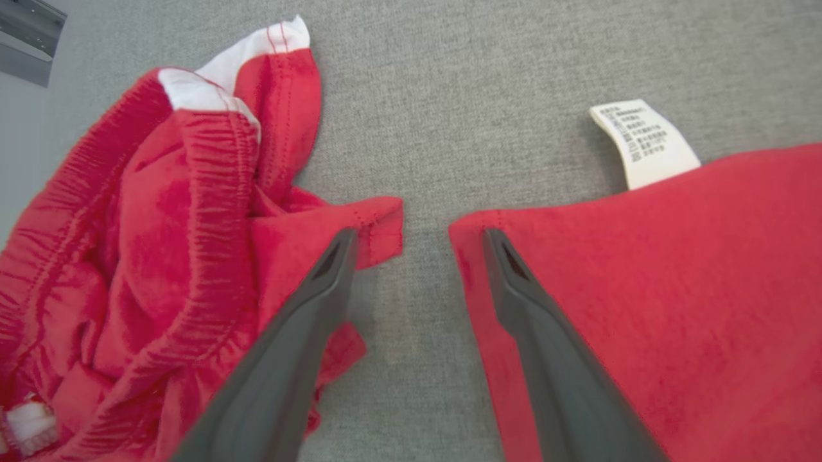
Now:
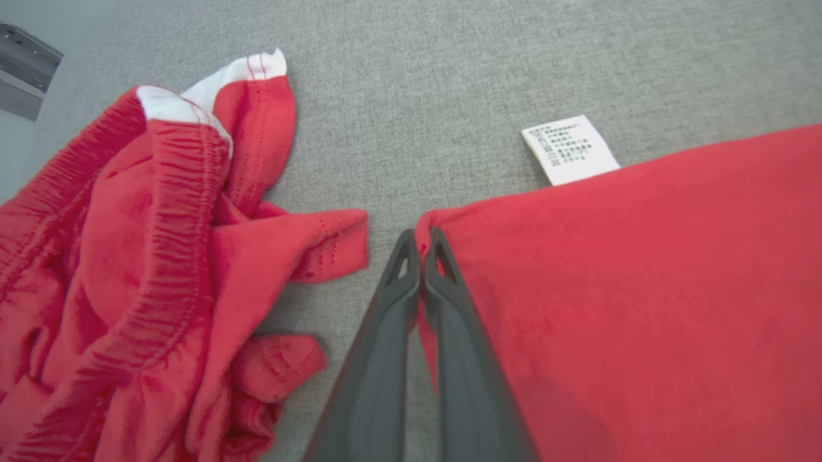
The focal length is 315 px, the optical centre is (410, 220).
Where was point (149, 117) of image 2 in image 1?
[175, 106]
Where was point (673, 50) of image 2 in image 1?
[740, 22]
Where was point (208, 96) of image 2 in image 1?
[228, 73]
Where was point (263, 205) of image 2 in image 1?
[293, 190]
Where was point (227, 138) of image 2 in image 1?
[256, 124]
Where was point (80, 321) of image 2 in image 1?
[128, 316]
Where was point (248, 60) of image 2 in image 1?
[268, 31]
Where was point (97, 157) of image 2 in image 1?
[120, 142]
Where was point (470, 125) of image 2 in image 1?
[512, 105]
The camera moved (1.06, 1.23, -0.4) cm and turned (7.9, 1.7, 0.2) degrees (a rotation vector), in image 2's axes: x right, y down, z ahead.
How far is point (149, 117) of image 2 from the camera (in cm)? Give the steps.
Same point in image 1: (175, 106)
Lens distortion: too large to triangulate
Estimated depth ≈ 10.0 cm
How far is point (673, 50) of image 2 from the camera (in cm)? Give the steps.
Same point in image 1: (740, 22)
Lens distortion: too large to triangulate
Estimated depth ≈ 12.6 cm
